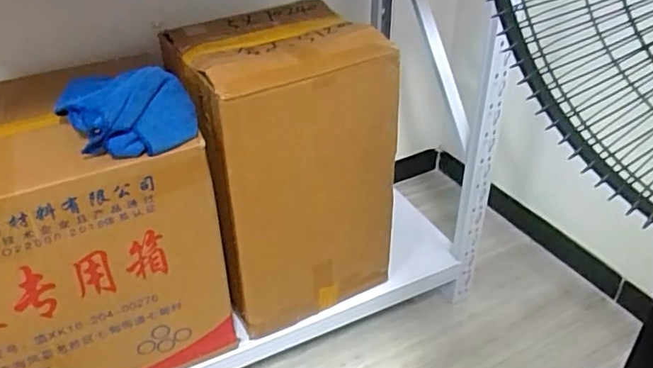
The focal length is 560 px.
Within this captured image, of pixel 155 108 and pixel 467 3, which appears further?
pixel 467 3

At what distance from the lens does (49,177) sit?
2.334ft

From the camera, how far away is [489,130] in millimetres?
1048

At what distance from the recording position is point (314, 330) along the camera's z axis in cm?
111.0

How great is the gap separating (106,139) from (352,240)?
473 mm

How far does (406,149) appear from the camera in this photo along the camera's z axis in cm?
165.3

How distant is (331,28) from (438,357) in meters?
0.722

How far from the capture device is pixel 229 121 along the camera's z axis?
79.1 centimetres

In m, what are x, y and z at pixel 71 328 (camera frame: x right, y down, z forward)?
(-0.389, 0.220, 0.842)

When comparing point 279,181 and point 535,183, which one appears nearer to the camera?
point 279,181

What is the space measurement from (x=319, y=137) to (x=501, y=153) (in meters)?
0.714

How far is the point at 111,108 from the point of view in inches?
29.20

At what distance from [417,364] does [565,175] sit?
598 millimetres

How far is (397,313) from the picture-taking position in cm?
129.7

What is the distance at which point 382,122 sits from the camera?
0.919 metres

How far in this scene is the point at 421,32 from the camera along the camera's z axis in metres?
1.356

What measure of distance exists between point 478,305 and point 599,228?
1.248 ft

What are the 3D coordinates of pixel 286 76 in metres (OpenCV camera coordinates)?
(-0.059, -0.156, 0.801)

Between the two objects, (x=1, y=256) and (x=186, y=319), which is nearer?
(x=1, y=256)

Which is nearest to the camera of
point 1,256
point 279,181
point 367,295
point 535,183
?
point 1,256

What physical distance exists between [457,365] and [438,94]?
70.4 centimetres

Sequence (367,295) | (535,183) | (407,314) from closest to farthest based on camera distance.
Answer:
(367,295) < (407,314) < (535,183)

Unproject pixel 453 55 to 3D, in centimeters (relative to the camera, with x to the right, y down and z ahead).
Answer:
(30.3, -30.9, 134.2)
